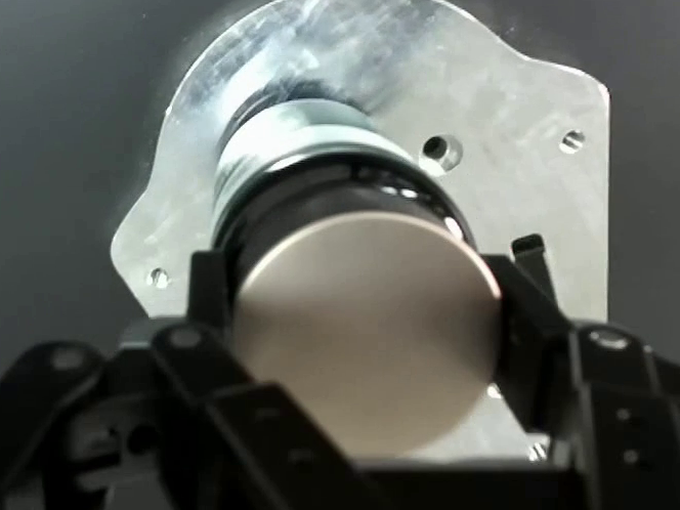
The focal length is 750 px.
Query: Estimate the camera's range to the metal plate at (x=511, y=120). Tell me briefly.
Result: Looks like 27.8 centimeters.
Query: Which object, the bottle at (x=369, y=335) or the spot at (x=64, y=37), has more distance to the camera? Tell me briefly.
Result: The spot at (x=64, y=37), by depth.
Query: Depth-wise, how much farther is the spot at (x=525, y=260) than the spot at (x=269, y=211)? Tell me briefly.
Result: 14.1 centimeters, approximately.
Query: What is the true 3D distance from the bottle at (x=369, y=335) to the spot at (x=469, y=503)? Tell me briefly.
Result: Somewhere around 5.7 centimeters.
